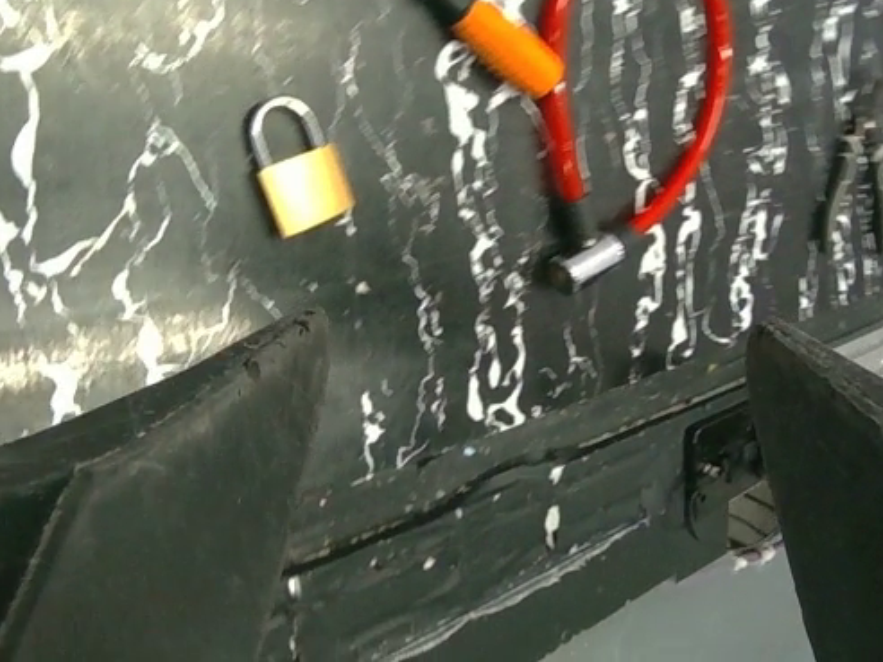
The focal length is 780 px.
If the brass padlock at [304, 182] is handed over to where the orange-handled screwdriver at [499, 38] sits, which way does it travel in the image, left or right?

Right.

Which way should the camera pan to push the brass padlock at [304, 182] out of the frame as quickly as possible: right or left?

Right.

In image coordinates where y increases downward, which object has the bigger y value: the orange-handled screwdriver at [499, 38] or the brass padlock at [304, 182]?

The brass padlock.

